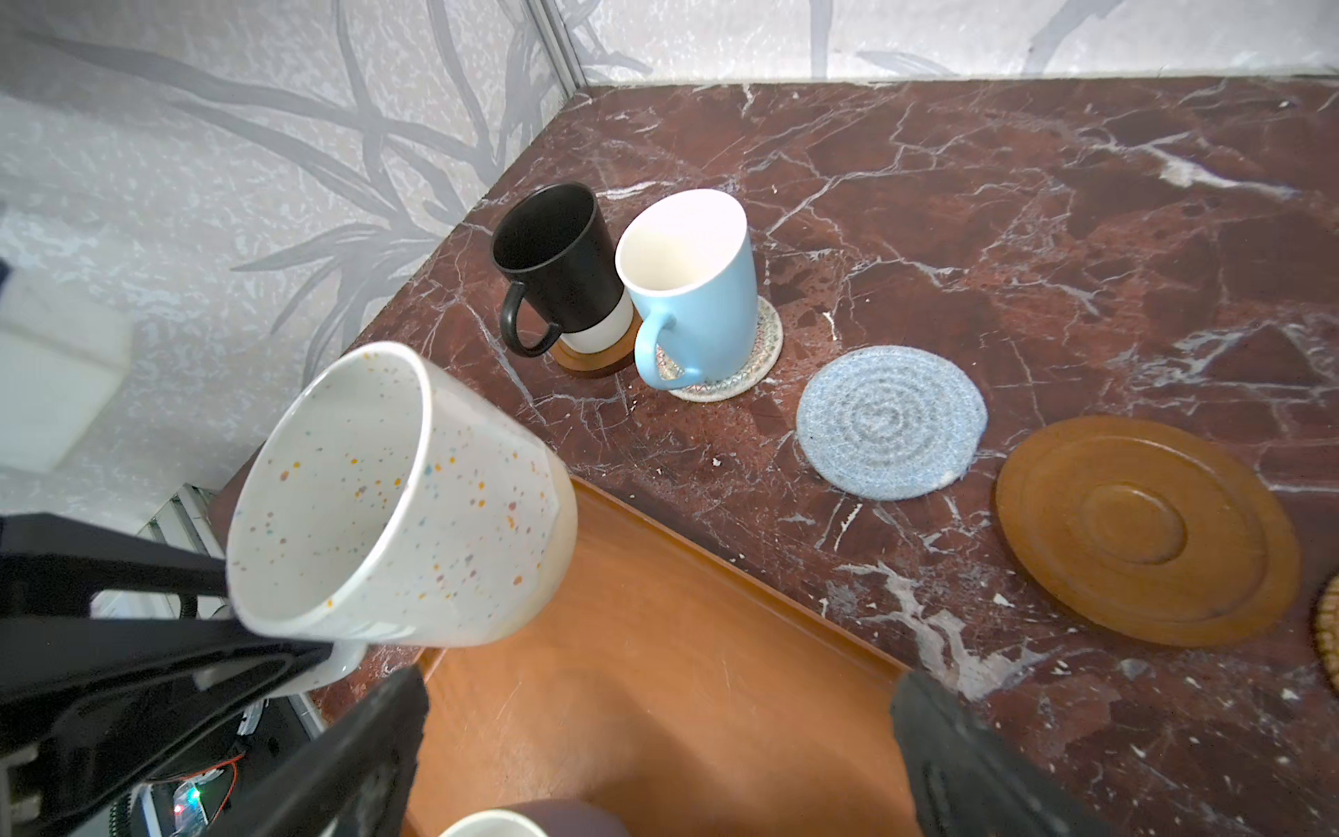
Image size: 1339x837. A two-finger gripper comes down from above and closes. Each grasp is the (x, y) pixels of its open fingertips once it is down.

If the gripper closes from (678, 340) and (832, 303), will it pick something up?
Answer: No

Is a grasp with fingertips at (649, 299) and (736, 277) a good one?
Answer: No

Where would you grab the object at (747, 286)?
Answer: [[631, 316], [764, 264]]

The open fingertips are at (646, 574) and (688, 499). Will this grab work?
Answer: Yes

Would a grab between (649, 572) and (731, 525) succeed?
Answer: Yes

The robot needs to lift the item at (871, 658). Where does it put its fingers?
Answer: [[690, 578], [712, 535]]

